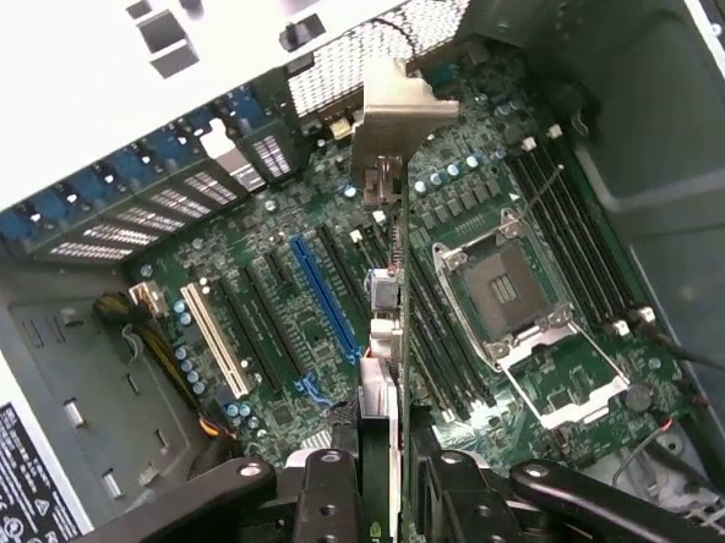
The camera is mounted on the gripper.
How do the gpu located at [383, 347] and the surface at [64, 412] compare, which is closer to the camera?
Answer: The gpu located at [383, 347] sits closer.
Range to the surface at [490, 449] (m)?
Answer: 0.342m.
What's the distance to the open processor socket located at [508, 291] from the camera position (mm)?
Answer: That's 345mm.
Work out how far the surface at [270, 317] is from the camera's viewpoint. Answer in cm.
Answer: Roughly 33.4cm.
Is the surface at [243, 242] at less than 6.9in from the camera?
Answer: No.
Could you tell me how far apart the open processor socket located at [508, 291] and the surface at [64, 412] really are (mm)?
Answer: Straight line: 278mm.
